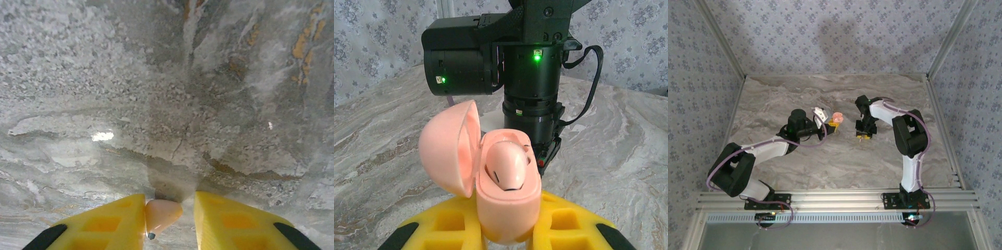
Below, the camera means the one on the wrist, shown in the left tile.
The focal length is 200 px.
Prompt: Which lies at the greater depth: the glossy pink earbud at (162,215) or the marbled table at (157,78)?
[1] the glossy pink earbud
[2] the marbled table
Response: [1] the glossy pink earbud

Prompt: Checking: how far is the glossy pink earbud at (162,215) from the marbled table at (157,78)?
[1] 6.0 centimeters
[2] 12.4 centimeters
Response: [1] 6.0 centimeters

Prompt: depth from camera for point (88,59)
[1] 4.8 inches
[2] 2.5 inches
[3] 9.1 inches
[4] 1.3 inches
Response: [2] 2.5 inches

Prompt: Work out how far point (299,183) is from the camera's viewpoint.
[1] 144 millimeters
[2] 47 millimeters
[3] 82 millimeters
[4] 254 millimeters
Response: [3] 82 millimeters

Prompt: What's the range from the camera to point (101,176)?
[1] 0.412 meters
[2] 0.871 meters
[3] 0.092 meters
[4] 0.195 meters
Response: [3] 0.092 meters

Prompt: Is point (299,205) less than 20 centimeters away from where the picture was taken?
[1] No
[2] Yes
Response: [2] Yes

